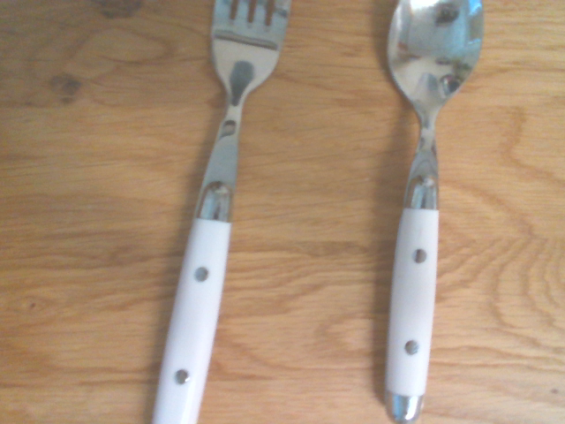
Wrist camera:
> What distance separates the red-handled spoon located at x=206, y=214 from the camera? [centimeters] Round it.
This photo doesn't show any red-handled spoon.
> Quick one: depth of the spoon located at x=414, y=265? [centimeters] Round it.
19 centimeters, roughly.
> Point to a fork, then give the depth in centimeters.
x=213, y=265, 19 centimeters
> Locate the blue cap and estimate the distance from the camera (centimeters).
I don't see any blue cap in this image.
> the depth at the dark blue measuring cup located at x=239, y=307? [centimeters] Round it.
I can't spot any dark blue measuring cup.
